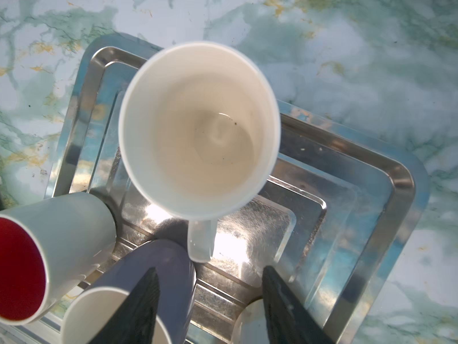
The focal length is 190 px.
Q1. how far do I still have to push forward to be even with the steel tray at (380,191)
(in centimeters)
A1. 8.9

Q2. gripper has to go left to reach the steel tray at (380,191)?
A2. no

